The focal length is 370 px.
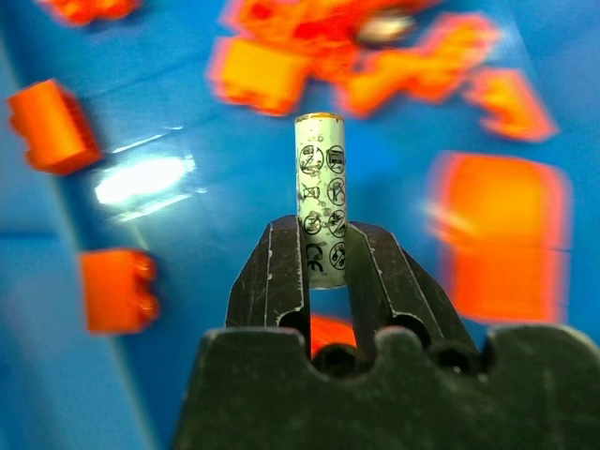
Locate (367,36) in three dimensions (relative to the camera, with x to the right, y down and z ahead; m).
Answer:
(0.028, -0.071, 0.139)

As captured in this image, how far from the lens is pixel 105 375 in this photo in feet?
0.42

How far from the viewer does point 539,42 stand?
0.488 feet

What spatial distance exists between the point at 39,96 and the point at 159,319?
9.0 cm

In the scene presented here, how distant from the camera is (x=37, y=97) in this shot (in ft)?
0.42

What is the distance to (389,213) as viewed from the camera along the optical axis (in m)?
0.14

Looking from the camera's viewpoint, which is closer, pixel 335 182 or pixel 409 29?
pixel 335 182

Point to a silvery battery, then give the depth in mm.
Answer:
(320,200), 106 mm

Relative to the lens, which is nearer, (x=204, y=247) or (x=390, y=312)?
(x=390, y=312)

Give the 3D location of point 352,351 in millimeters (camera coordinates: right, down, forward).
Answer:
(10, 21, 62)

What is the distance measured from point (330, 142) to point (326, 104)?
44 mm

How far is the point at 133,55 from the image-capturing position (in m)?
0.15

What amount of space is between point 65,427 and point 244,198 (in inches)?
4.01

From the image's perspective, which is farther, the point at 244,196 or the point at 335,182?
the point at 244,196

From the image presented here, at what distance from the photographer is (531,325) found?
0.202 ft

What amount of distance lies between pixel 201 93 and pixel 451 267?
120 millimetres

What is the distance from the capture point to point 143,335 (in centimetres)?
13.7

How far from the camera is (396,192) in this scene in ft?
0.48
